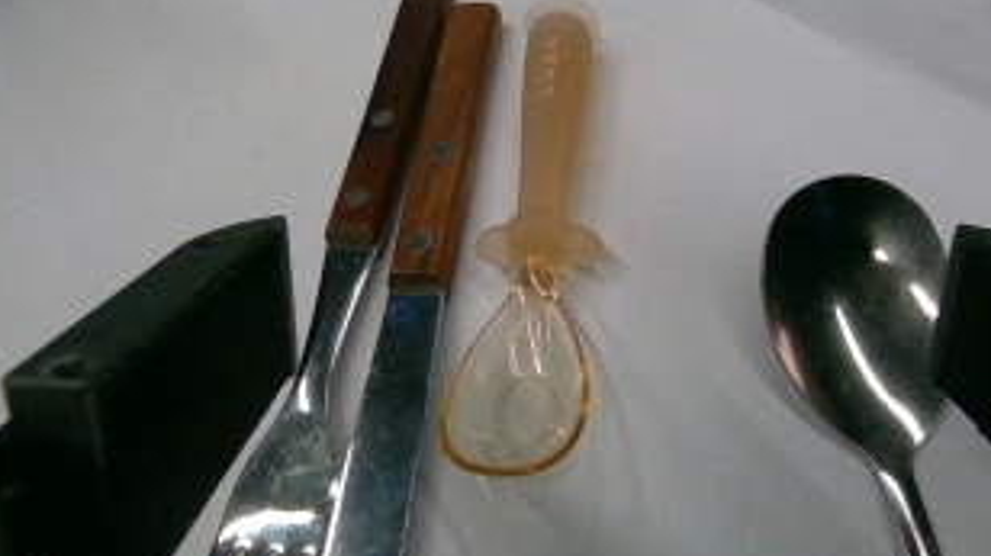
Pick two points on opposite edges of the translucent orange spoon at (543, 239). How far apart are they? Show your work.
True size: about 2.4 cm
Opposite edges: (490, 228), (600, 251)
Size in pixels = sqrt((600 - 490)^2 + (251 - 228)^2) = 112 px
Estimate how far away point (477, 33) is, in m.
0.197
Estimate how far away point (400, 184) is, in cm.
17.4
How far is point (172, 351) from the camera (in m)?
0.066
